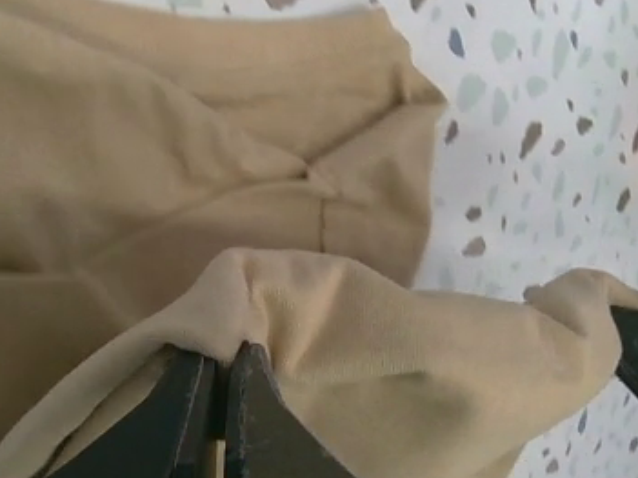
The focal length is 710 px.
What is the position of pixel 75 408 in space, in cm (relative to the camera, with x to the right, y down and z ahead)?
(-5.0, 3.5, 14.3)

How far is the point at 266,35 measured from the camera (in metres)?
0.26

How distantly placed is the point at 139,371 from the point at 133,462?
0.06 m

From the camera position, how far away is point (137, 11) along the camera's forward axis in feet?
0.74

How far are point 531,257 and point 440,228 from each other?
0.10 metres

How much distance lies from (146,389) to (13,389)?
10.2cm

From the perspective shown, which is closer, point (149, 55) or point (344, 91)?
point (149, 55)

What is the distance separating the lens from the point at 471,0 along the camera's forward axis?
34.3 centimetres

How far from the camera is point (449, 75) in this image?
0.34m

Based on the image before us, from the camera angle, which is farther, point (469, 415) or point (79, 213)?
point (79, 213)

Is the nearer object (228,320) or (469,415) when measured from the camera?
(228,320)

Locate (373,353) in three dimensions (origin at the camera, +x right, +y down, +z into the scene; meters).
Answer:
(0.012, 0.026, 0.162)

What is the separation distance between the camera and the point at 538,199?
429 mm

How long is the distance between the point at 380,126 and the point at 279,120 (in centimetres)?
5.2

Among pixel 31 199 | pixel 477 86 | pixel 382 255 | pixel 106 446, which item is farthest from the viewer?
pixel 477 86

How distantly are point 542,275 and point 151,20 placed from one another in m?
0.31

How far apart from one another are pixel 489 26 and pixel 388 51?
0.08 meters

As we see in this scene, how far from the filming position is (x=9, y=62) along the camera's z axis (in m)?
0.19

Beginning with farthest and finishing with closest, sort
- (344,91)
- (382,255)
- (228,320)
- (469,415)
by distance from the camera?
1. (382,255)
2. (344,91)
3. (469,415)
4. (228,320)

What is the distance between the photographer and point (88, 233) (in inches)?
8.83

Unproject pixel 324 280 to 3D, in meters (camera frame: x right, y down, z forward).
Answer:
(0.001, 0.010, 0.166)

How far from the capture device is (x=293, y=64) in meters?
0.27

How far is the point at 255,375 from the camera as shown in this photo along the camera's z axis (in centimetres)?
11.6
